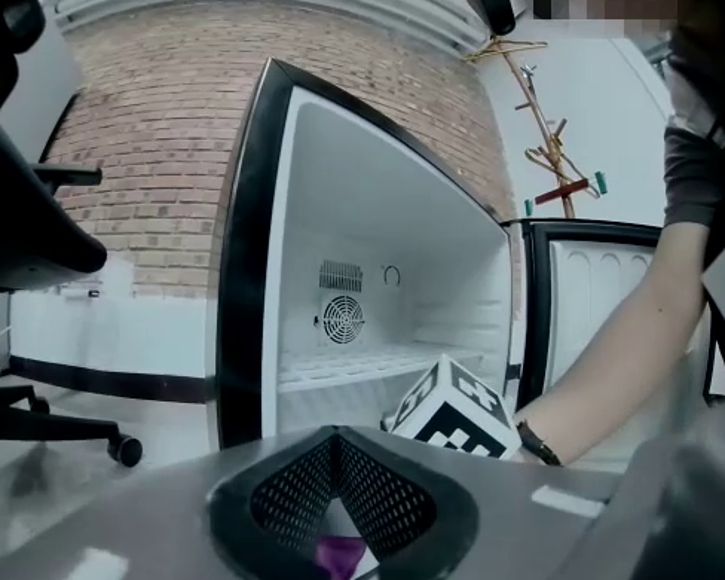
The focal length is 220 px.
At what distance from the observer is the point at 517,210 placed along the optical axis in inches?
54.01

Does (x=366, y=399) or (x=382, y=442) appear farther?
(x=366, y=399)

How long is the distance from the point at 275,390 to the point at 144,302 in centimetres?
82.4

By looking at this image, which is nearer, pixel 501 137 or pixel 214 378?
pixel 214 378

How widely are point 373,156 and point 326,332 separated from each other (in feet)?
0.850

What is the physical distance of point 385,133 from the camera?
0.171 meters

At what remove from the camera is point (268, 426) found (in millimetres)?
95

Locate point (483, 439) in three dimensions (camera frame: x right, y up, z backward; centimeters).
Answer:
(7.3, -8.4, -10.7)

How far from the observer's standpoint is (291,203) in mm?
260

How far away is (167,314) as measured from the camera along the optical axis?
0.586 m

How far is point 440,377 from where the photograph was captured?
0.447 feet

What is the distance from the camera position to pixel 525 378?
0.316 meters

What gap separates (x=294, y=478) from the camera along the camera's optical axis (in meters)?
0.063

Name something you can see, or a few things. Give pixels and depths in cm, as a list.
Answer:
- open fridge (381, 316): 44.2 cm

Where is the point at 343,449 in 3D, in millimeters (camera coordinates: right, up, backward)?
(-7, -72, -87)

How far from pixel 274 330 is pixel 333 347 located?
0.267m

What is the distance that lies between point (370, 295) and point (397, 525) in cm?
38.3

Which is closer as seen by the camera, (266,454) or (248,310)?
(266,454)
